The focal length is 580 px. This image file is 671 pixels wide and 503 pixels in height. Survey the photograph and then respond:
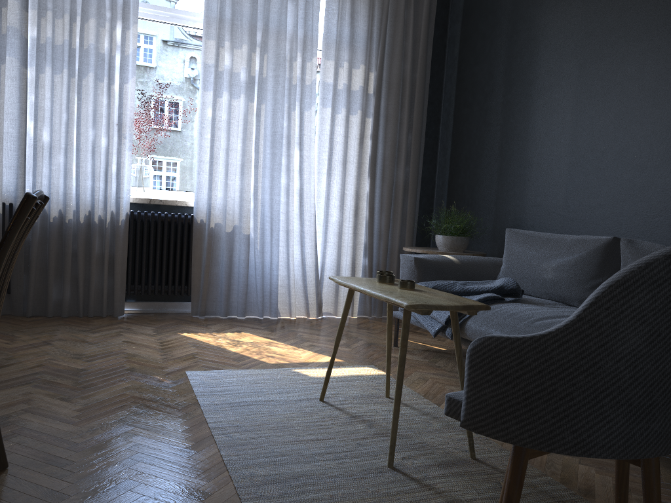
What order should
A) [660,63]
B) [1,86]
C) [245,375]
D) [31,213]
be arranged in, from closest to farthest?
[31,213], [245,375], [660,63], [1,86]

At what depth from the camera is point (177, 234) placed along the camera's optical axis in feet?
13.7

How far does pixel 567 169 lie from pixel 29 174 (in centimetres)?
343

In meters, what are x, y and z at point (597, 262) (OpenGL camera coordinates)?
(1.32, -0.01, -2.92)

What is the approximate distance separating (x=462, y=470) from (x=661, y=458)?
81 cm

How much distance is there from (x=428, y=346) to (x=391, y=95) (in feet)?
6.75

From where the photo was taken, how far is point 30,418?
2.10 metres

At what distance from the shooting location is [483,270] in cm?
366

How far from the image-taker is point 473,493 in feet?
5.70

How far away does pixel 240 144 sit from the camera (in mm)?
4248

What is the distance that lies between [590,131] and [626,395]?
2.68 meters

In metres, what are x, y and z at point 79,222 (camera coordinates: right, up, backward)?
(-1.70, 0.26, -3.87)

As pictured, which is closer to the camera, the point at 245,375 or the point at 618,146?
the point at 245,375

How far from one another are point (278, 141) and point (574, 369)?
3438 mm

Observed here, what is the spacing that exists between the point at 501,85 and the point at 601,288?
3.45 meters

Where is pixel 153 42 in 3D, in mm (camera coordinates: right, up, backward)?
(-1359, 1623, -4326)

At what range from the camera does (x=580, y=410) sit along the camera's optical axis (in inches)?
45.3

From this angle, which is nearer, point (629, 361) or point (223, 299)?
point (629, 361)

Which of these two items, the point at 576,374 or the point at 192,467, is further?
the point at 192,467

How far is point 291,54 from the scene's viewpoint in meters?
4.27

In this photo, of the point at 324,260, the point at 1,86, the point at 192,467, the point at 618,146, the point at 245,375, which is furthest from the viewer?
the point at 324,260

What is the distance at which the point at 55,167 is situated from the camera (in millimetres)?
3792

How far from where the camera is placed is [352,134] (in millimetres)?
4506
